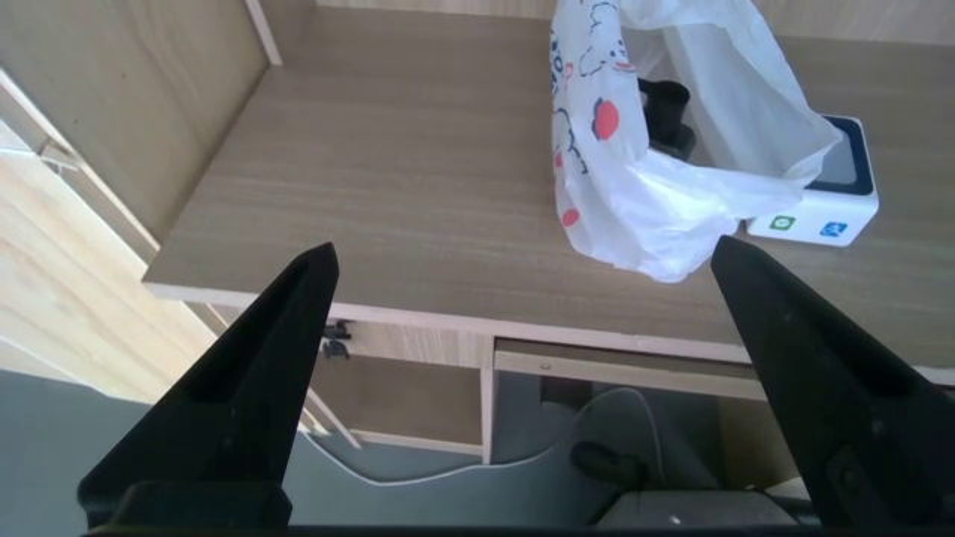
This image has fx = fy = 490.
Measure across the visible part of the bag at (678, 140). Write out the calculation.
Real size ≈ 22.4 cm
Edges: (552, 140), (837, 140)
Size in pixels = 837 - 552 = 285 px
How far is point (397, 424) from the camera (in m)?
0.963
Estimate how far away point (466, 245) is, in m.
0.462
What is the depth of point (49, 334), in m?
0.753
